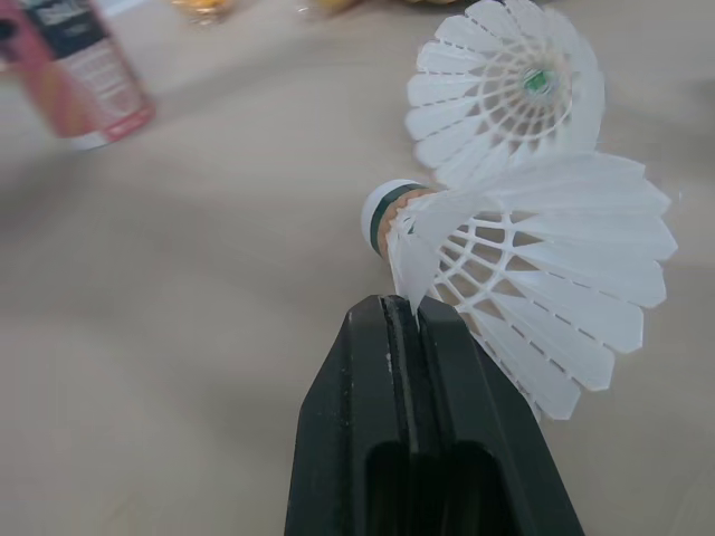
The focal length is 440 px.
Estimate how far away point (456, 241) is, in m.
0.132
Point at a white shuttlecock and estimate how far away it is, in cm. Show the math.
Location: (505, 92)
Edge pixels: (412, 109), (595, 59)
Span in pixels = √((595 - 412)² + (109 - 59)²) = 190 px
True span ≈ 7.1 cm
Depth = focal length × true span / span in pixels = 440 × 7.1 / 190 = 16.4 cm
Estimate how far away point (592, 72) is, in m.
0.156
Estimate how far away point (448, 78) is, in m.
0.181
